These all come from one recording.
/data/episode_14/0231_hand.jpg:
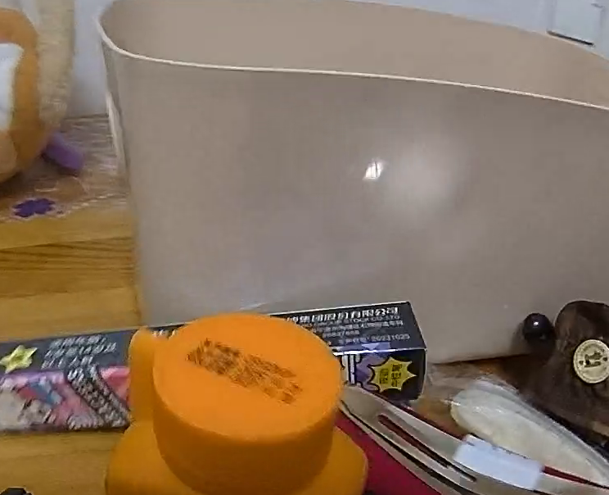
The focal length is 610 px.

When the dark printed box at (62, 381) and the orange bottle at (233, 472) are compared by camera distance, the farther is the dark printed box.
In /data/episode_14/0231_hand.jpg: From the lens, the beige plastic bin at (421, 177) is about 7.6 inches away.
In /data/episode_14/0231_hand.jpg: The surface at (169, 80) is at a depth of 6.6 inches.
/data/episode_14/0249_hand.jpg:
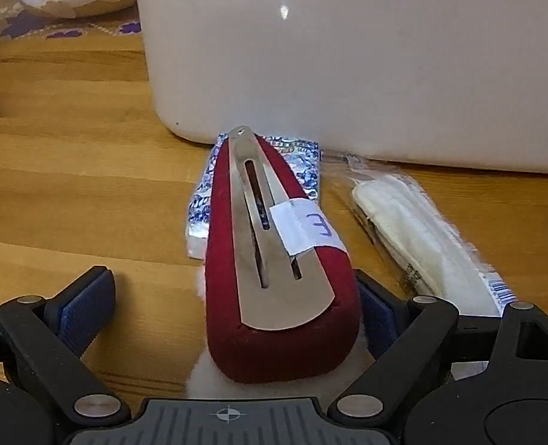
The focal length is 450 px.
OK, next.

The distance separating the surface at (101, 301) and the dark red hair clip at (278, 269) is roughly 2.3 inches.
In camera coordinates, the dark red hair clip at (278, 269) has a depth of 4.6 inches.
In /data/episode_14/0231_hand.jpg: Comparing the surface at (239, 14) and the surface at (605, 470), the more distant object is the surface at (239, 14).
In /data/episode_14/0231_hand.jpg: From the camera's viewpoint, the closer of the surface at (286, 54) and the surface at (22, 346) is the surface at (22, 346).
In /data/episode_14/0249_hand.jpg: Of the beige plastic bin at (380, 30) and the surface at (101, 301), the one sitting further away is the beige plastic bin at (380, 30).
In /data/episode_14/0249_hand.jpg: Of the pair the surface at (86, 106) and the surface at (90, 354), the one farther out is the surface at (86, 106).
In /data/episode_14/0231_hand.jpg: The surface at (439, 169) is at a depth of 7.6 inches.
